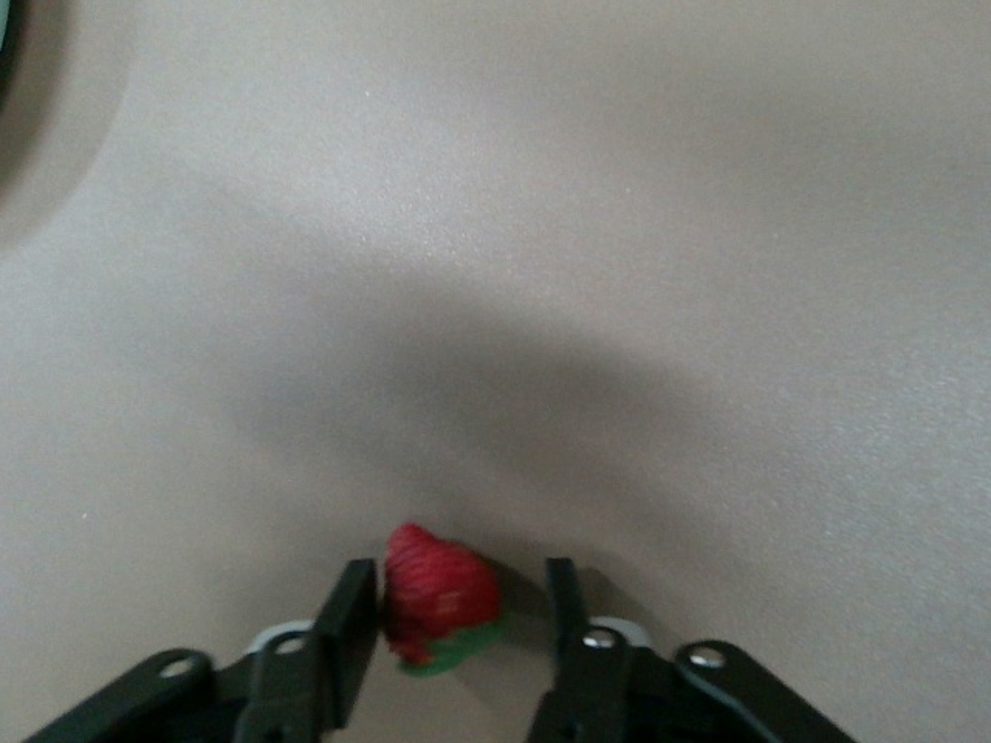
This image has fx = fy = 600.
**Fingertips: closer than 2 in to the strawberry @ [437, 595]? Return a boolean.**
true

